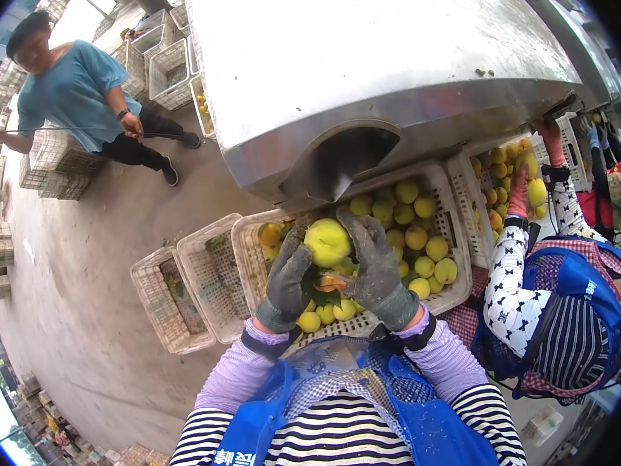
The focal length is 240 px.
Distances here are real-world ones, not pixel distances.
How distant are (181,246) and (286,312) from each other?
881 millimetres

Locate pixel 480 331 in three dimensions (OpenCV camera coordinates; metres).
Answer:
(0.395, 0.224, 0.407)

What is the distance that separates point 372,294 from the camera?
0.947ft

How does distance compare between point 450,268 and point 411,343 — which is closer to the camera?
point 411,343

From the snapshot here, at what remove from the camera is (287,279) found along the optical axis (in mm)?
295

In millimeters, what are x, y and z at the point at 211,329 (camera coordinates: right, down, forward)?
(-463, 457, 988)

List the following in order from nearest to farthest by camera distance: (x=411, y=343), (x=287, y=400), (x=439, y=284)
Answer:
(x=287, y=400)
(x=411, y=343)
(x=439, y=284)

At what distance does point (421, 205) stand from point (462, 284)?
232 millimetres

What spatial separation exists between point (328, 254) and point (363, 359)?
8.31 inches

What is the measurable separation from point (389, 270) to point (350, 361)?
0.595ft

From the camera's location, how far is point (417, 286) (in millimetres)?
563

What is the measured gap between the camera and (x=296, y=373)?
35.7 centimetres

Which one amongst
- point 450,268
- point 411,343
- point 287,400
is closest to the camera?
point 287,400

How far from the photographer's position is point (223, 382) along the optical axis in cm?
29.8

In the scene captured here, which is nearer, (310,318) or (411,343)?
(411,343)

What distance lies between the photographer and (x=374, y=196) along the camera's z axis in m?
0.621

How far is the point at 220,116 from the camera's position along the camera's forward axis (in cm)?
20.0

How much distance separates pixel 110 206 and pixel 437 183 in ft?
7.932

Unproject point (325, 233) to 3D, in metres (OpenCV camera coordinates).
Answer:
(0.019, 0.001, 0.295)

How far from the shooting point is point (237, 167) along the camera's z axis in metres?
0.213

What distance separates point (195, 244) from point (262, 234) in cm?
71.5

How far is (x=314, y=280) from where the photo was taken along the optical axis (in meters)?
0.336
